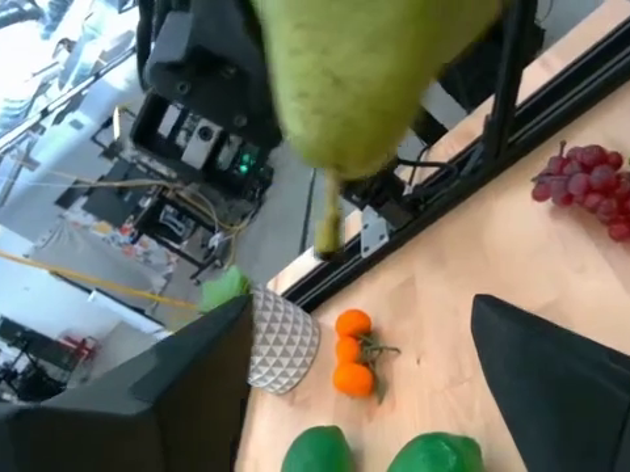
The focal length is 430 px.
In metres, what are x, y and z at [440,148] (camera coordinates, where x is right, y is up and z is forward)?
(0.195, 0.135, 0.655)

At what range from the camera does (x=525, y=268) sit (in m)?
0.40

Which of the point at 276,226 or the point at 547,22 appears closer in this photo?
the point at 547,22

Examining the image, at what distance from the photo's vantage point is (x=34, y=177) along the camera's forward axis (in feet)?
16.10

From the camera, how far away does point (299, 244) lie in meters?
3.36

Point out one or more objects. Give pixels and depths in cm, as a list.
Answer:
- pear [337, 79]: 8.9 cm

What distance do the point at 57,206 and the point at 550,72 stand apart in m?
5.58

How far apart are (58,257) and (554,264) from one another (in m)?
5.80

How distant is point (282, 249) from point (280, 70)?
3521 mm

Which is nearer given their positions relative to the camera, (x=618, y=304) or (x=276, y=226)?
(x=618, y=304)

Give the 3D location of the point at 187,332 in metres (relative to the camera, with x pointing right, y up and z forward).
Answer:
(-0.024, -0.018, 0.081)

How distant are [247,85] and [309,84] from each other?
8.2 centimetres

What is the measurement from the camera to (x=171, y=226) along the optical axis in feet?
16.09

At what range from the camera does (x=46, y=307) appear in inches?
208.55

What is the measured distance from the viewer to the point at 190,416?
65 millimetres

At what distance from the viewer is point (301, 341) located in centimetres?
59.8

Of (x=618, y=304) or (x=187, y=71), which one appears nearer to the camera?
(x=187, y=71)

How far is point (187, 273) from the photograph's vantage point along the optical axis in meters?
5.32
